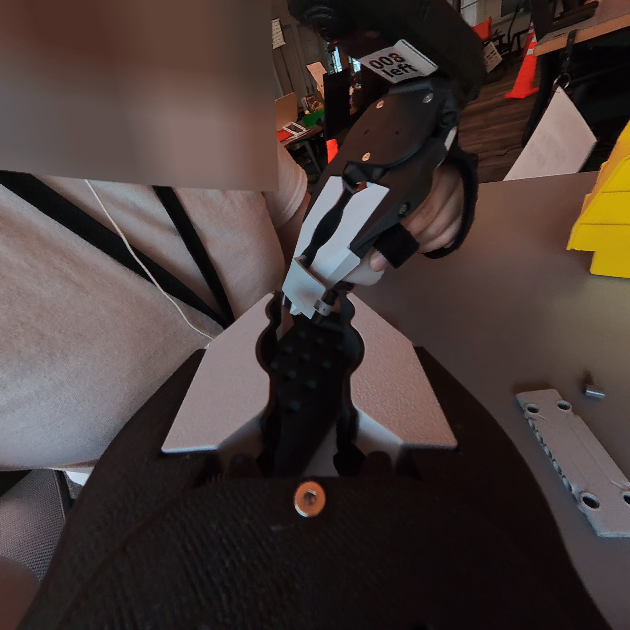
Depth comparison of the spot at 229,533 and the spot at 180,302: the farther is the spot at 180,302.
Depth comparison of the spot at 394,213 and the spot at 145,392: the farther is the spot at 145,392.
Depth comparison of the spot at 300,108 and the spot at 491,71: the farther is the spot at 491,71.
